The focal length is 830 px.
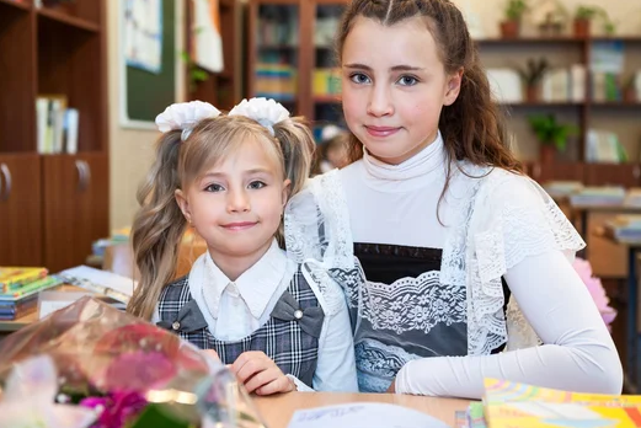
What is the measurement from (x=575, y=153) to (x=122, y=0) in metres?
4.39

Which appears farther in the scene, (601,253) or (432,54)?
(601,253)

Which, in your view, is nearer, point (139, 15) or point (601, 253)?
point (139, 15)

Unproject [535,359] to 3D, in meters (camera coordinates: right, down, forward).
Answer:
(0.33, 0.23, 1.30)

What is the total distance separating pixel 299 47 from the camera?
714 cm

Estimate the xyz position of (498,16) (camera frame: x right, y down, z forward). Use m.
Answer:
(1.55, -1.71, 7.24)

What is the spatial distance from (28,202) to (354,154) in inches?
72.2

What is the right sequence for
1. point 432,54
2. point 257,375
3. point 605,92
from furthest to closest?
point 605,92 → point 432,54 → point 257,375

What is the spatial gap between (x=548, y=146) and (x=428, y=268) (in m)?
5.77

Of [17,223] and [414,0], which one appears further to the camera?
[17,223]

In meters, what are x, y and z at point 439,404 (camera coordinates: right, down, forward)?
(0.16, 0.26, 1.15)

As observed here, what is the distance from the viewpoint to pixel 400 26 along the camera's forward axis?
145 centimetres

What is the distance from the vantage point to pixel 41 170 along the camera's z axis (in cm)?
327

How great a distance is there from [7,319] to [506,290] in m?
1.09

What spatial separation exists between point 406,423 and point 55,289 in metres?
1.40

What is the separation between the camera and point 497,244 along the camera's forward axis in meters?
1.39

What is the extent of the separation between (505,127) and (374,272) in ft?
1.33

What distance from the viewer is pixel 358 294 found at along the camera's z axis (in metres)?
1.60

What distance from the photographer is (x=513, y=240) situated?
1.38 meters

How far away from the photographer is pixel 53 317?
0.87 m

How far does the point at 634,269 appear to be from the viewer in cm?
373

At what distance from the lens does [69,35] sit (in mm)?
3969

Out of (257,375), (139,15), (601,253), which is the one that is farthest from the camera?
(601,253)
